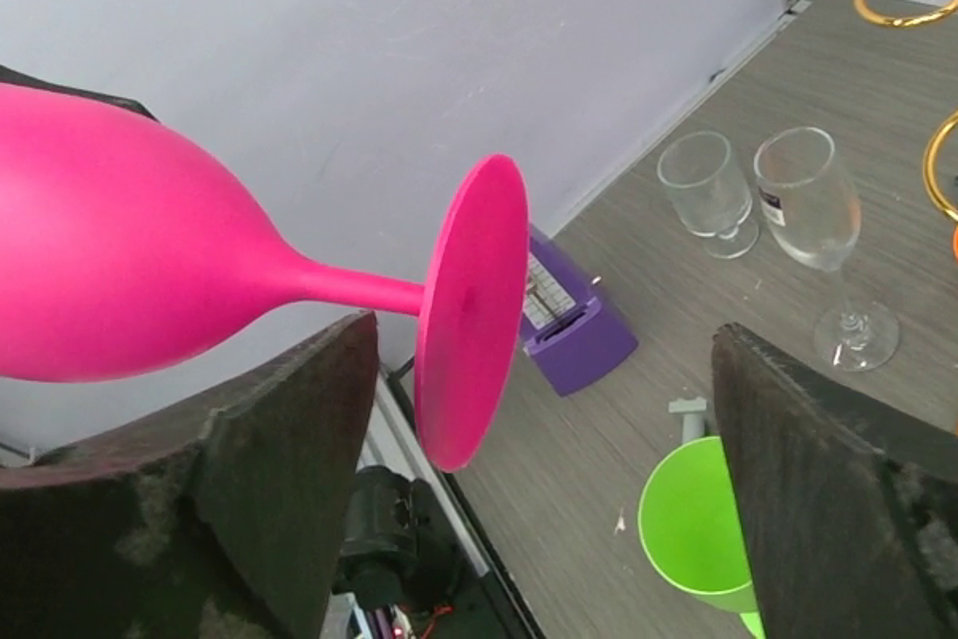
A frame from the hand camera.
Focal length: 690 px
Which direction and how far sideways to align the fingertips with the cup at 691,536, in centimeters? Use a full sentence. Centering the tool tip on the cup at 691,536 calls for a sideways translation of 8.2 centimeters to the right.
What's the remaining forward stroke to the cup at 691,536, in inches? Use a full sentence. The along-axis distance from the fingertips to the cup at 691,536 works out to 1.8 inches.
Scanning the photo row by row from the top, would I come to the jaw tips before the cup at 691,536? Yes.
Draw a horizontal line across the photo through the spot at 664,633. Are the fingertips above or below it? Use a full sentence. In the photo, the fingertips are above the spot at 664,633.
